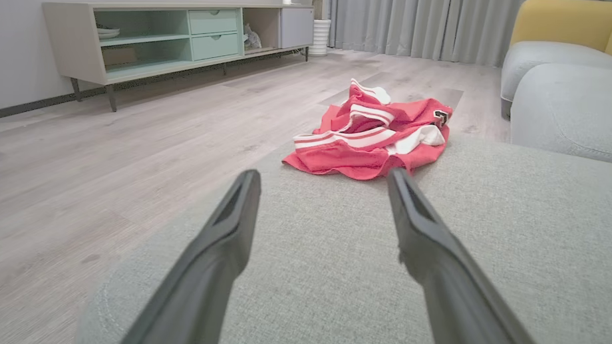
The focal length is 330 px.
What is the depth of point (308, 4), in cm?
349.4
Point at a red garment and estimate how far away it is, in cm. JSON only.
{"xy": [379, 134], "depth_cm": 40.2}
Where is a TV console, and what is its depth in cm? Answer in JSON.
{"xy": [178, 36], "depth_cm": 187.6}
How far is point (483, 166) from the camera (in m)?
0.39
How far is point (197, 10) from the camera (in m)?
1.91
